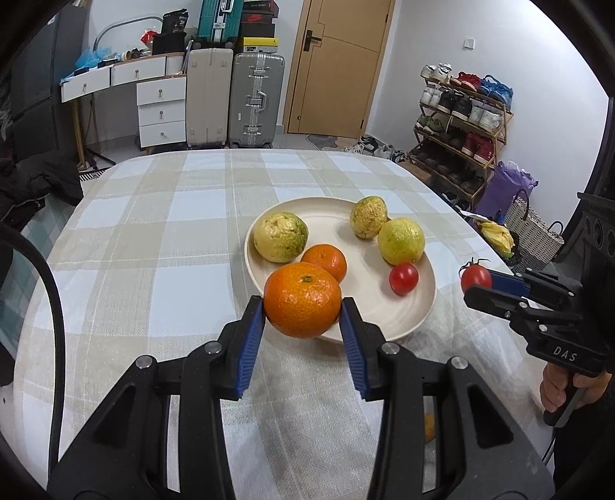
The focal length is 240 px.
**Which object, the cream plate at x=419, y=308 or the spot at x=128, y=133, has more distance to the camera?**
spot at x=128, y=133

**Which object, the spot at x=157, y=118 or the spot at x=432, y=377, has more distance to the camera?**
spot at x=157, y=118

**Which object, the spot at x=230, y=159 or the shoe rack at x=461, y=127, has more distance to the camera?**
shoe rack at x=461, y=127

